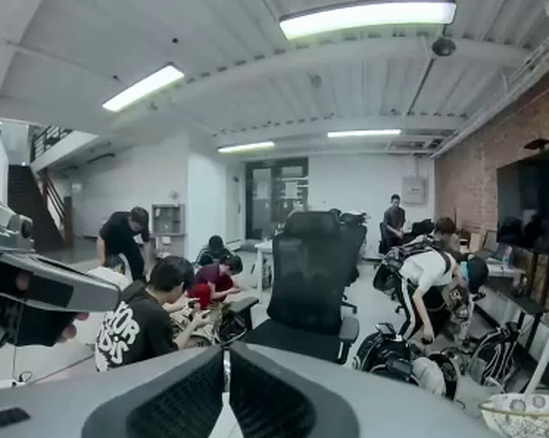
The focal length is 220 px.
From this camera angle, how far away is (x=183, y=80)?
2309mm

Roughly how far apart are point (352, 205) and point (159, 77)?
4.48 metres

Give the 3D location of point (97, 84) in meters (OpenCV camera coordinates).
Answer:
(-1.996, -1.667, 1.910)

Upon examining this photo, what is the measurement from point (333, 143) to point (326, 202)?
4.337 feet

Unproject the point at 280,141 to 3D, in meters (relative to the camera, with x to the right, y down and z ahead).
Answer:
(0.147, -1.588, 4.512)

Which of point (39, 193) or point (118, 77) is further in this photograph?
point (39, 193)

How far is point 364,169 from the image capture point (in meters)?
4.97

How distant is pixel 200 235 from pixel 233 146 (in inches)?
72.71

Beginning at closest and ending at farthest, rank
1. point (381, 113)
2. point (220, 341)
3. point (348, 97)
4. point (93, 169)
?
point (220, 341) < point (348, 97) < point (381, 113) < point (93, 169)

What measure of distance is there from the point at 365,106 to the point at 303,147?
1.79m

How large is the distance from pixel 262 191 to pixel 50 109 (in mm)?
4420

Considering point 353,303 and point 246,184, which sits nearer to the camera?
point 353,303

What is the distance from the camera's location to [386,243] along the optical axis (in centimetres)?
429.7

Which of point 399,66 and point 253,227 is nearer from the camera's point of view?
point 399,66

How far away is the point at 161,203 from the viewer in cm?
395.0

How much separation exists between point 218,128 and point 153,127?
1189 mm

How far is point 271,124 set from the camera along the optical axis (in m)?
3.98

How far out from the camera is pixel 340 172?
5.09 meters

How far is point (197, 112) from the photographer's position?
3165 millimetres

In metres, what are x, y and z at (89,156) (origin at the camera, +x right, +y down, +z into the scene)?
(-4.325, -1.603, 4.092)

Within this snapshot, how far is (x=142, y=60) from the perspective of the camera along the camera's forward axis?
179.9 cm

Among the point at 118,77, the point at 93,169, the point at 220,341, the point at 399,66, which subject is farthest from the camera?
the point at 93,169

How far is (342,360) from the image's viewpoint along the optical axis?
1.01m
